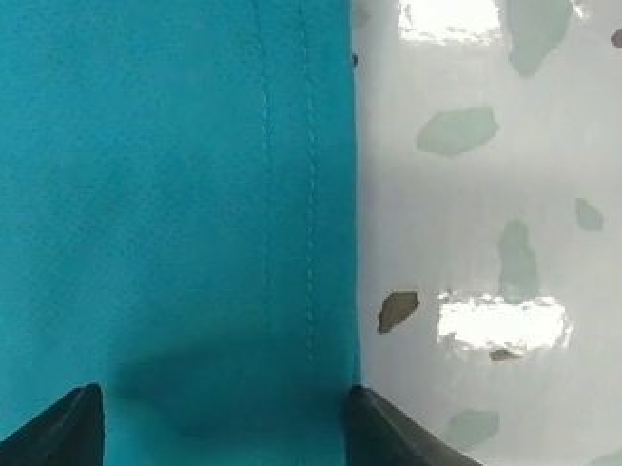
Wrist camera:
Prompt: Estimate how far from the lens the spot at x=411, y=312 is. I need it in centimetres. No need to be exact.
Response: That's 15 cm.

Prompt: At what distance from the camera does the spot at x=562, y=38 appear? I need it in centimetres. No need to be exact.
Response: Its depth is about 14 cm.

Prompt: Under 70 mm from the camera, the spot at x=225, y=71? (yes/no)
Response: No.

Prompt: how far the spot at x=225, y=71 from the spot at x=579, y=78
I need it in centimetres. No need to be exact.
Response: ~6 cm

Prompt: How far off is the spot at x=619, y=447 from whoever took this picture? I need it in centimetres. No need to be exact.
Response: Somewhere near 16 cm.

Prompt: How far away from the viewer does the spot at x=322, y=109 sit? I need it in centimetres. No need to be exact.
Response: Approximately 14 cm.

